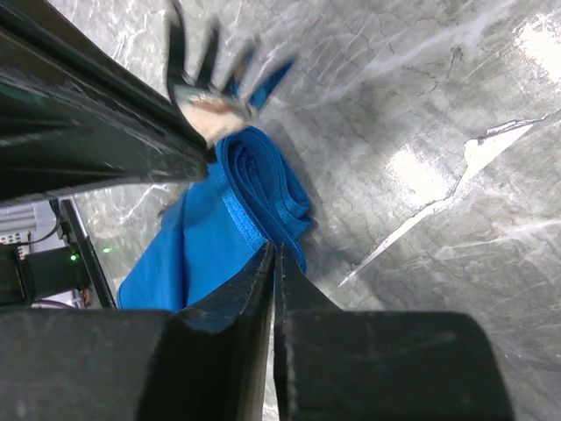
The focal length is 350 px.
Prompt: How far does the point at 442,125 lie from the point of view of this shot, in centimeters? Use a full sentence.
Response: From the look of it, the point at 442,125 is 12 cm from the camera.

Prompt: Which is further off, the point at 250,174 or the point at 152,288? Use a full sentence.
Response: In terms of distance to the camera, between the point at 250,174 and the point at 152,288 the larger belongs to the point at 152,288.

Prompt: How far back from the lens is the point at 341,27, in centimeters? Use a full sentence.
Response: Relative to the camera, the point at 341,27 sits at a depth of 14 cm.

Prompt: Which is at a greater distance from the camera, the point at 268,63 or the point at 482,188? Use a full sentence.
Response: Of the point at 268,63 and the point at 482,188, the camera is farther from the point at 268,63.

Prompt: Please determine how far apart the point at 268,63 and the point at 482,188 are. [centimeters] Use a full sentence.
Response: The distance separating the point at 268,63 and the point at 482,188 is roughly 12 cm.

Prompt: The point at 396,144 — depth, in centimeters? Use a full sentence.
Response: The point at 396,144 sits 13 cm from the camera.

